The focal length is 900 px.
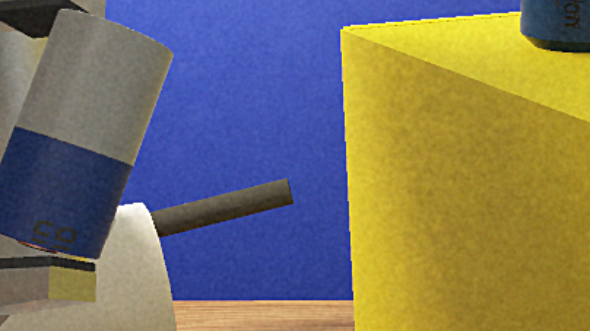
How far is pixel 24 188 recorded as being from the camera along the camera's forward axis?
198 mm

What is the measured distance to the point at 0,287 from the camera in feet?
0.655

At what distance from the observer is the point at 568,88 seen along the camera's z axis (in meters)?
0.325

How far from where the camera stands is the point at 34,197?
7.76 inches

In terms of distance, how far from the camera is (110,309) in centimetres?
49.4

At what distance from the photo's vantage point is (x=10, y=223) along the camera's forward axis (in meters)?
0.197

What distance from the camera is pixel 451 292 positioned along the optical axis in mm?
397
